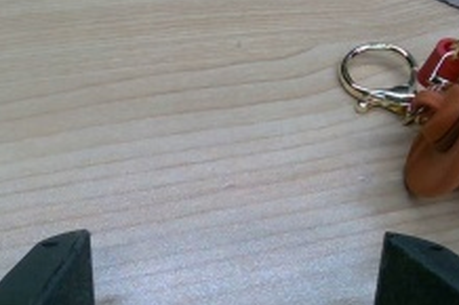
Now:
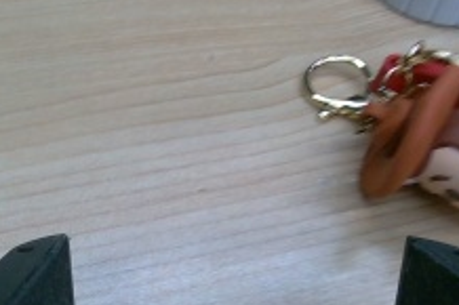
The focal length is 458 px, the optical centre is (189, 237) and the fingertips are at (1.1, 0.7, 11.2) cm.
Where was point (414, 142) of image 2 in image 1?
out of view
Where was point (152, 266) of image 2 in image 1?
[176, 269]
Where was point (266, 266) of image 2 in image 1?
[303, 271]
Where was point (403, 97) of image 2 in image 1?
out of view
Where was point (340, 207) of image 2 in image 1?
[383, 207]
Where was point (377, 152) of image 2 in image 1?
[427, 147]
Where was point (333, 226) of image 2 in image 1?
[376, 228]
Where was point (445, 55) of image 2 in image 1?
out of view
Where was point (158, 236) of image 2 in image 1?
[183, 236]
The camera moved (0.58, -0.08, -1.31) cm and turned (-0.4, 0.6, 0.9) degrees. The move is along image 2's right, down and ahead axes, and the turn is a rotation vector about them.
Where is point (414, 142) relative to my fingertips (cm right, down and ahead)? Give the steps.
In image 1: out of view, so can't triangulate
Depth by eye ≈ 11.0 cm
Right of the camera = (x − centre x) × depth ÷ focal length = (414 − 189) × 11.0 ÷ 458 = 5.4 cm
Down from the camera = (y − centre y) × depth ÷ focal length = (142 − 237) × 11.0 ÷ 458 = -2.3 cm
From the fingertips = (right, down, depth) − fingertips = (5.4, -2.3, 11.0) − (1.1, 0.7, 11.2) = (4.3, -3.0, -0.2) cm
If I closed now, would that point be between the fingertips? no
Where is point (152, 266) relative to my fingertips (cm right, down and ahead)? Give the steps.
In image 1: (176, 269)
Lens distortion: small
With the camera's turn undone = (176, 269) rotated by (0.4, -0.6, -0.9) degrees = (172, 266)
Disparity in x = 172 − 152 = 20 px
Pixels from centre = 172 − 189 = -17 px
Depth = (focal length × move right − pixels from centre × move ahead) ÷ disparity = (458 × 0.58 − (-17) × (-1.31)) ÷ 20 = (265.64 − 22.27) ÷ 20 = 243.37 ÷ 20 = 12.2 cm
Right of the camera = (x − centre x) × depth ÷ focal length = (152 − 189) × 12.2 ÷ 458 = -1.0 cm
Down from the camera = (y − centre y) × depth ÷ focal length = (266 − 237) × 12.2 ÷ 458 = 0.8 cm
From the fingertips = (right, down, depth) − fingertips = (-1.0, 0.8, 12.2) − (1.1, 0.7, 11.2) = (-2.1, 0.1, 1.0) cm
If I closed now, would that point be between the fingertips? maybe
